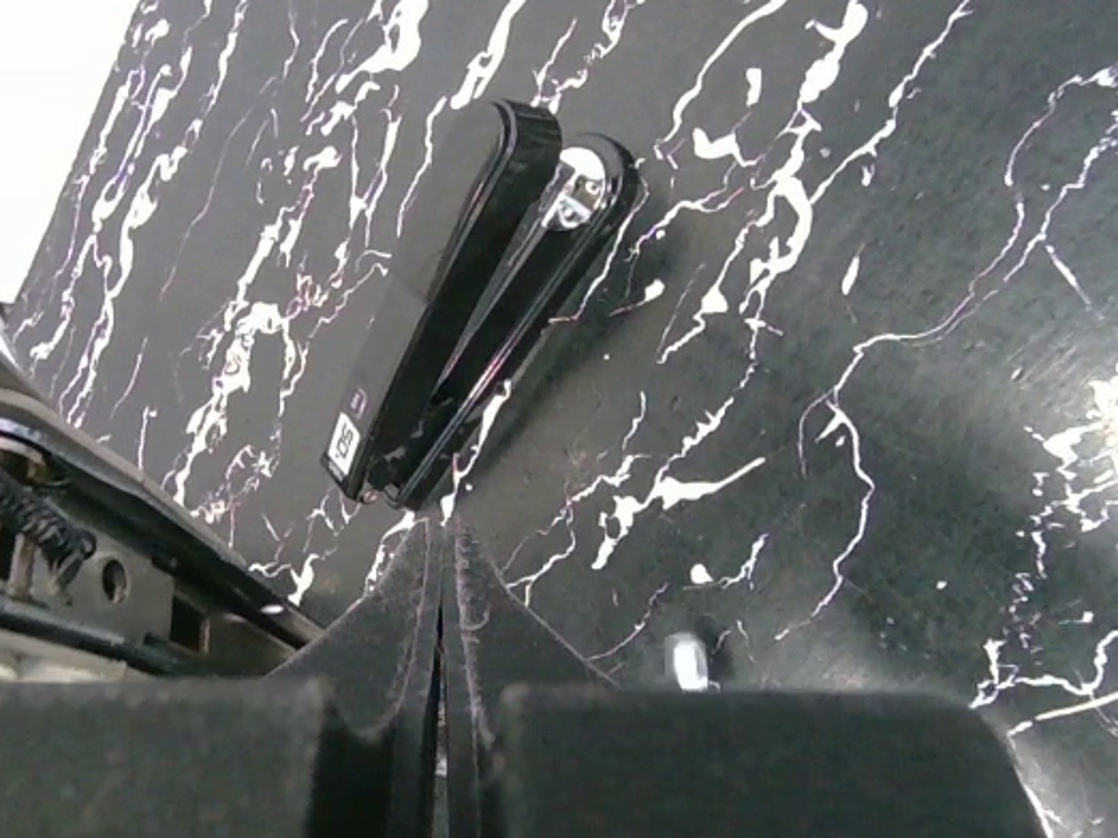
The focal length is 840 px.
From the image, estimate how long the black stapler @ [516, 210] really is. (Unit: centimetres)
13.9 cm
